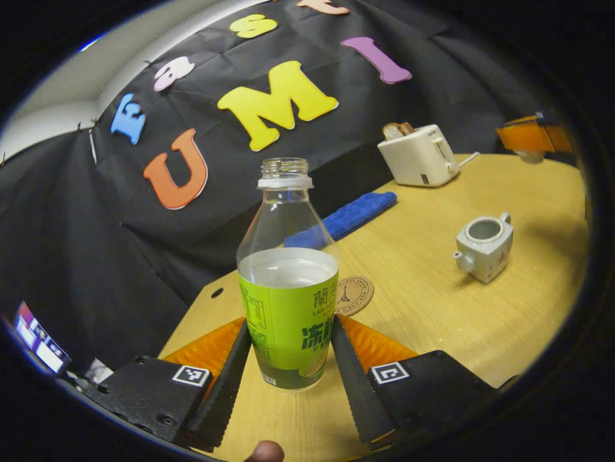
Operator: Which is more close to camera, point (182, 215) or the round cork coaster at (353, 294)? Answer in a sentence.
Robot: Of the two, point (182, 215) and the round cork coaster at (353, 294), the one nearest the camera is the round cork coaster at (353, 294).
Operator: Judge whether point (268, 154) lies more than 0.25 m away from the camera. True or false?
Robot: True.
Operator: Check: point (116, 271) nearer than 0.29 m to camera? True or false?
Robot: False.
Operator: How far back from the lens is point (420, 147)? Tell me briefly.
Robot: Point (420, 147) is at a depth of 0.387 m.
